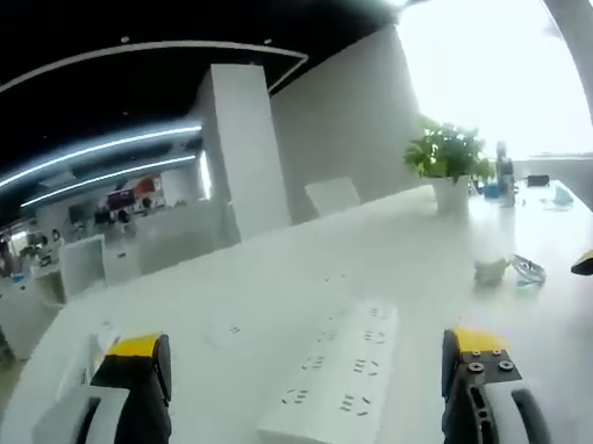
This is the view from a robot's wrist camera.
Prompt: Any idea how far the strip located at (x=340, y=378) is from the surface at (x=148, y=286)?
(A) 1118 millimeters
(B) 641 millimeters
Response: B

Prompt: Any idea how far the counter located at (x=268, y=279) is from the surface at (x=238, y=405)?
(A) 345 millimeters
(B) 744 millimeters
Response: A

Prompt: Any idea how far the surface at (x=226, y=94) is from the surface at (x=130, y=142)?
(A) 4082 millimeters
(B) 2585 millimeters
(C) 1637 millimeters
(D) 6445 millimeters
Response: B

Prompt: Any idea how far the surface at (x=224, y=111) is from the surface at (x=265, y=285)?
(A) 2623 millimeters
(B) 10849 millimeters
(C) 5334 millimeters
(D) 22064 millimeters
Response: A

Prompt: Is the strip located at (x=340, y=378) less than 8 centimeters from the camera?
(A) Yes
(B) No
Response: B

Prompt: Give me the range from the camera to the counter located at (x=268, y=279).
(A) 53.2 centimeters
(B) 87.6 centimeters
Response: A

